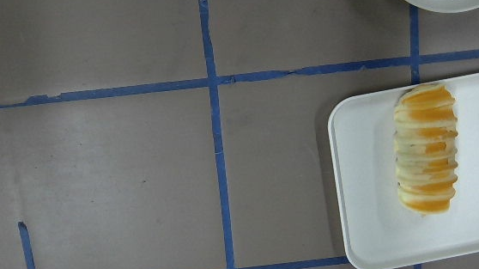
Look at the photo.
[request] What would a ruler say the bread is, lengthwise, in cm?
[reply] 14.8 cm
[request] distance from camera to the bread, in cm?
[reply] 43.8 cm
